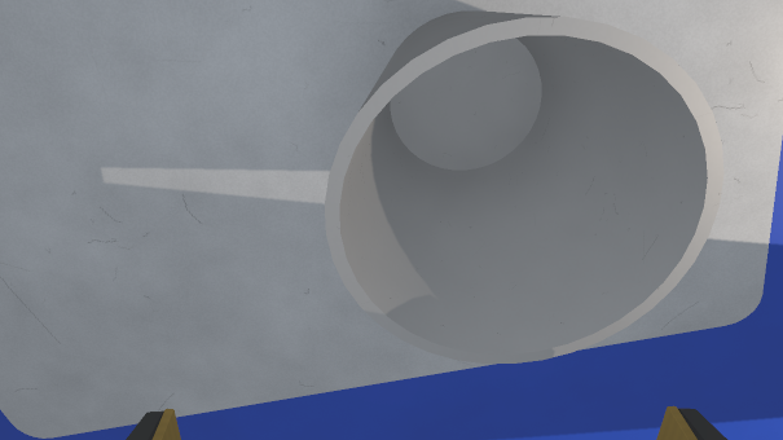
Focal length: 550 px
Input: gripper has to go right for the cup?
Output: Yes
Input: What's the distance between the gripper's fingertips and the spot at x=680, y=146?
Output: 79 millimeters
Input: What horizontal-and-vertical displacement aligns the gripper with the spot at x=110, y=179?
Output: 104 millimeters left, 15 millimeters up
